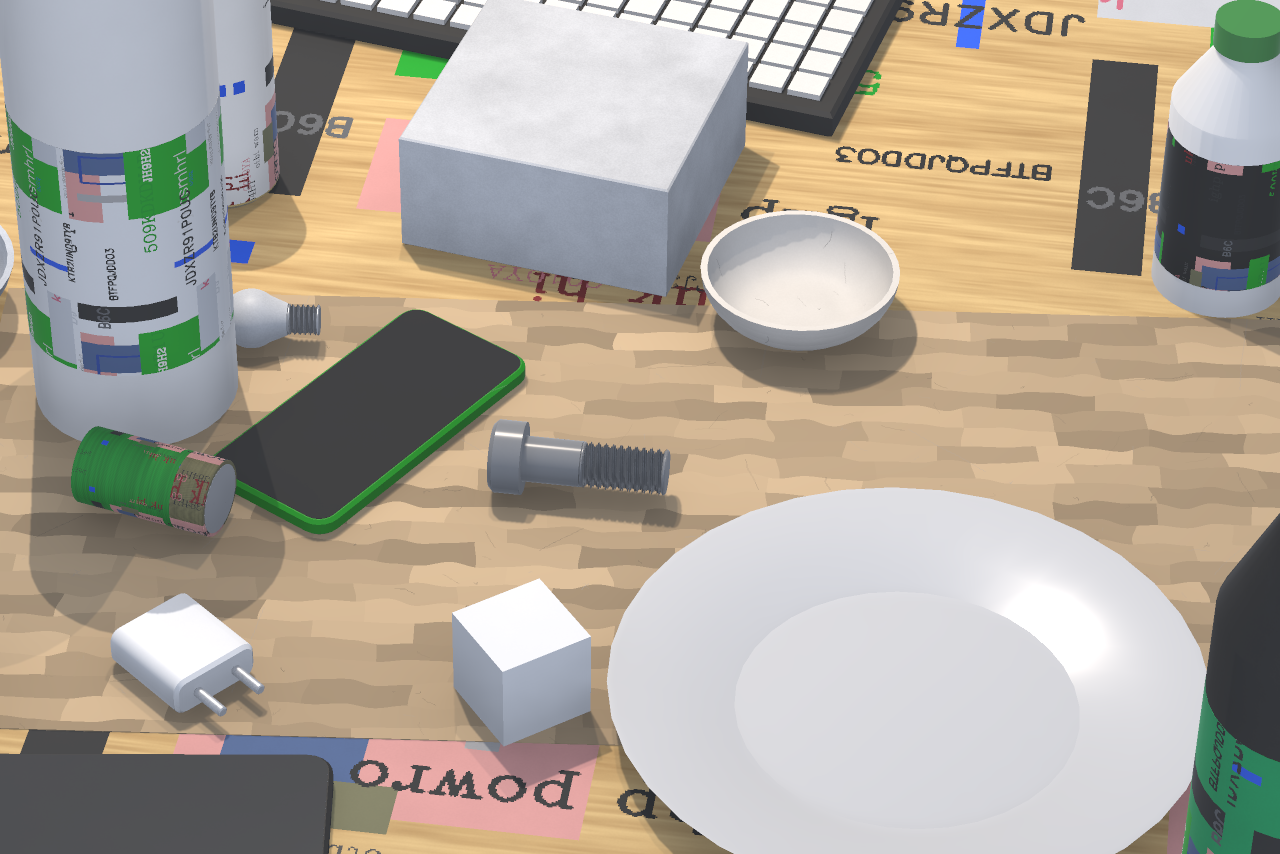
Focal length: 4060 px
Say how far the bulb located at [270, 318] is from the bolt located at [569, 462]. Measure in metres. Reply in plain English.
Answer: The bulb located at [270, 318] and the bolt located at [569, 462] are 0.17 meters apart.
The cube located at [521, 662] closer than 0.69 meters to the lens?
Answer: No.
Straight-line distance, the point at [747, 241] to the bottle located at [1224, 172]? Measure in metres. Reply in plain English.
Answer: Between the point at [747, 241] and the bottle located at [1224, 172], the distance is 0.22 meters.
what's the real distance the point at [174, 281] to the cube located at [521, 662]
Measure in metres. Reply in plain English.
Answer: The 3D distance between the point at [174, 281] and the cube located at [521, 662] comes to 0.24 meters.
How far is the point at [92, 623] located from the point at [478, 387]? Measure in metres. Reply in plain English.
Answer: The straight-line distance between the point at [92, 623] and the point at [478, 387] is 0.21 meters.
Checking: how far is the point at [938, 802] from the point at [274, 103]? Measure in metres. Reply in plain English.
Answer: The straight-line distance between the point at [938, 802] and the point at [274, 103] is 0.50 meters.
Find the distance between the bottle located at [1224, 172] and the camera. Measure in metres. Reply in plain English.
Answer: The bottle located at [1224, 172] is at a depth of 1.77 meters.
